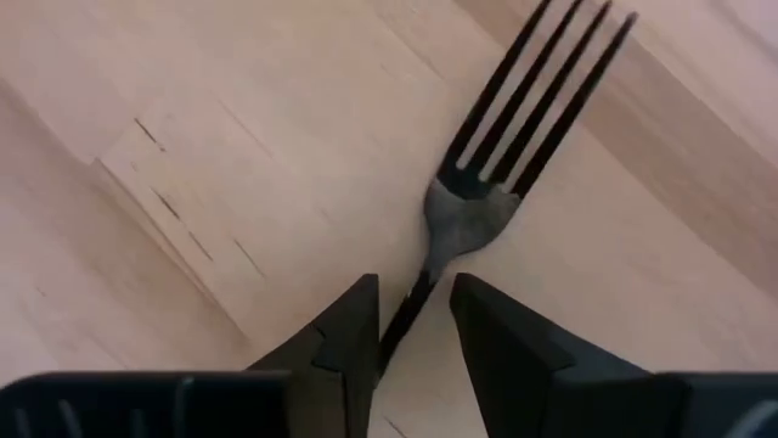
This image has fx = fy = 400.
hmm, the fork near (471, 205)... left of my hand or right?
Right.
